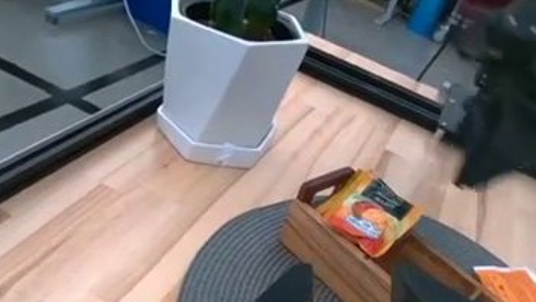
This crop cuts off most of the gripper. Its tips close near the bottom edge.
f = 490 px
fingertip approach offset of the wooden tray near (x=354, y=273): 10.1 inches
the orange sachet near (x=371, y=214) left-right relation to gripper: right
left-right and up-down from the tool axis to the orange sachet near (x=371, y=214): right: 1.6 inches, down: 3.8 inches
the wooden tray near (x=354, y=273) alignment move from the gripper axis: right: 1.0 inches, down: 5.2 inches
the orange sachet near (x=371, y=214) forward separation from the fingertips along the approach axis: 11.6 inches
